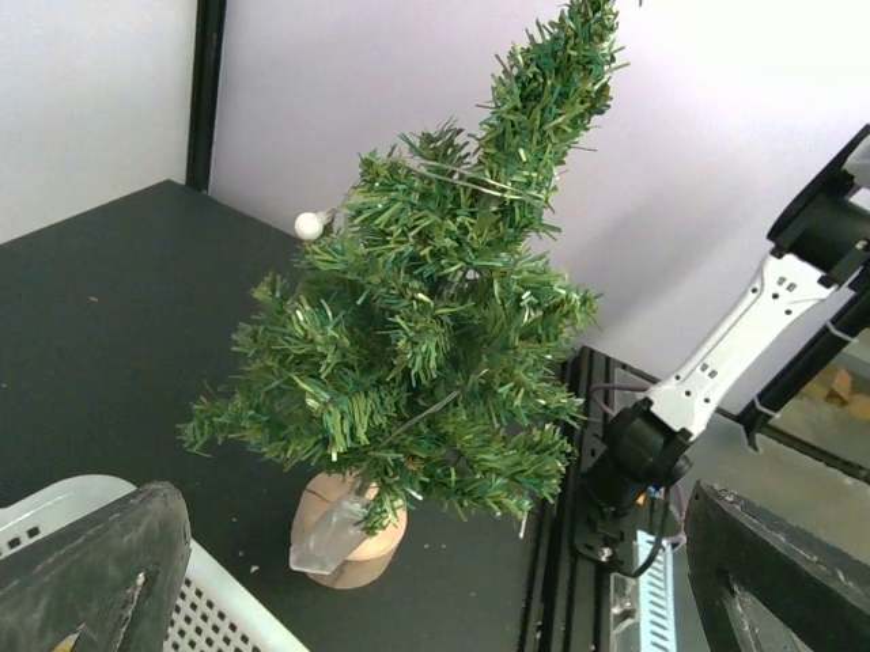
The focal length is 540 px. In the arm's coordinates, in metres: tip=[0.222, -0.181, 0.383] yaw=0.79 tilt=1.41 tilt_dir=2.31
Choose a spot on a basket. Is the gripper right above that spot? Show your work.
Basket: at (219, 617)
Where the gripper would land: below the image
Error right in the image ≈ -0.056 m
Error up in the image ≈ 0.106 m
Image right, in the arm's axes = (cos(yaw), sin(yaw)) = (cos(0.79), sin(0.79)) = (0.704, 0.710)
Image up, in the arm's axes = (-sin(yaw), cos(yaw)) = (-0.710, 0.704)
Move = error right · image right + error up · image up = -0.056 · (0.704, 0.710) + 0.106 · (-0.710, 0.704) = (-0.115, 0.035) m
Goal = tip + move = (0.222, -0.181) + (-0.115, 0.035) = (0.107, -0.146) m
Distance to move = √((-0.115)² + 0.035²) = 0.120 m
Lined up (within 0.02 m)? 0.120 ≥ 0.02, so no
